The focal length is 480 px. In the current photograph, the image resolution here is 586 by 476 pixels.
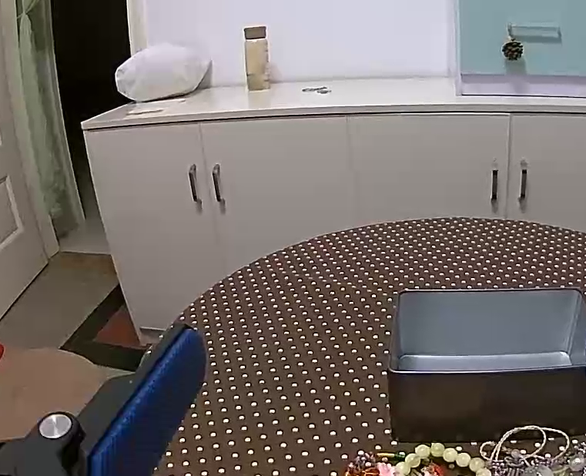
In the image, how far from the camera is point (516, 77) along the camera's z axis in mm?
1014

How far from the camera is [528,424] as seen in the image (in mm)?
269

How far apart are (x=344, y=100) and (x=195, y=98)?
0.515 metres

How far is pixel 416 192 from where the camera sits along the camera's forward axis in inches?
43.38

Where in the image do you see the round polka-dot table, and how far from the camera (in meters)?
[279, 409], 0.347 meters

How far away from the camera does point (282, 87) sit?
1435 millimetres

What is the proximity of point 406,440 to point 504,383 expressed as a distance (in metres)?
0.083

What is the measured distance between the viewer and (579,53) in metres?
0.941

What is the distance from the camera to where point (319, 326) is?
1.436 feet

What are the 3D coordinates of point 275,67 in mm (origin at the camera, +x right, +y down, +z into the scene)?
(-73, -565, 1530)

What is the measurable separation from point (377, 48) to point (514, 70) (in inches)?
20.70

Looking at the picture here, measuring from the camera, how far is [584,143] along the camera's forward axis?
942mm

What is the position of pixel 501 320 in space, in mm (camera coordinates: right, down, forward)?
(158, 67, 339)

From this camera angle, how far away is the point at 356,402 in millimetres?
344

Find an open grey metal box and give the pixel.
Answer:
[491,363]

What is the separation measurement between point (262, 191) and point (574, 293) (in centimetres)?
94.7

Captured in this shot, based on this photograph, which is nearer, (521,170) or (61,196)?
(521,170)

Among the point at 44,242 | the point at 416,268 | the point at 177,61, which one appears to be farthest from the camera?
the point at 44,242

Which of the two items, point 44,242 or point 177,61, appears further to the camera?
point 44,242
